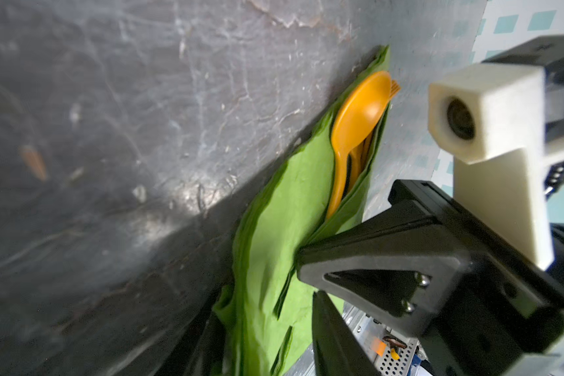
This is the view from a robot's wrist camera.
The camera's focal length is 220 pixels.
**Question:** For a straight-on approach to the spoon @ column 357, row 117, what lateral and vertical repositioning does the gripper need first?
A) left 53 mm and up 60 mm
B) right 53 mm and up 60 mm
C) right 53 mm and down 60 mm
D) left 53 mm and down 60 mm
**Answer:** B) right 53 mm and up 60 mm

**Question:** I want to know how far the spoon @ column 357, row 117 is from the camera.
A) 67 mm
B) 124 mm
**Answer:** B) 124 mm

